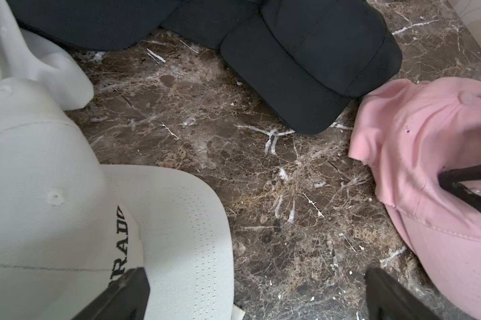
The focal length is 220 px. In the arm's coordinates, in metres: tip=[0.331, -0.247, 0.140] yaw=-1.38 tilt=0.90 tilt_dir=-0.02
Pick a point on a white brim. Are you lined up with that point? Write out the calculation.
White brim: pixel (186, 246)
Going straight down, the gripper lands at: (221, 265)
Gap right in the image ~ -0.032 m
Gap up in the image ~ 0.014 m
Image right, in the arm's axes = (cos(yaw), sin(yaw)) = (cos(-1.38), sin(-1.38)) = (0.190, -0.982)
Image up, in the arm's axes = (-sin(yaw), cos(yaw)) = (0.982, 0.190)
Move = gap right * image right + gap up * image up = -0.032 * (0.190, -0.982) + 0.014 * (0.982, 0.190) = (0.008, 0.034) m
Target = tip + move = (0.331, -0.247) + (0.008, 0.034) = (0.339, -0.213) m
Distance to move = sqrt(0.008**2 + 0.034**2) = 0.035 m
Lined up (within 0.02 m)? 0.035 >= 0.02, so no
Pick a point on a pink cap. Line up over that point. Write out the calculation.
Pink cap: pixel (430, 146)
Going straight down, the gripper lands at: (221, 265)
Gap right in the image ~ 0.210 m
Gap up in the image ~ 0.108 m
Image right, in the arm's axes = (cos(yaw), sin(yaw)) = (cos(-1.38), sin(-1.38)) = (0.190, -0.982)
Image up, in the arm's axes = (-sin(yaw), cos(yaw)) = (0.982, 0.190)
Move = gap right * image right + gap up * image up = 0.210 * (0.190, -0.982) + 0.108 * (0.982, 0.190) = (0.146, -0.186) m
Target = tip + move = (0.331, -0.247) + (0.146, -0.186) = (0.477, -0.433) m
Distance to move = sqrt(0.146**2 + (-0.186)**2) = 0.236 m
Lined up before the move (within 0.02 m)? 0.236 >= 0.02, so no
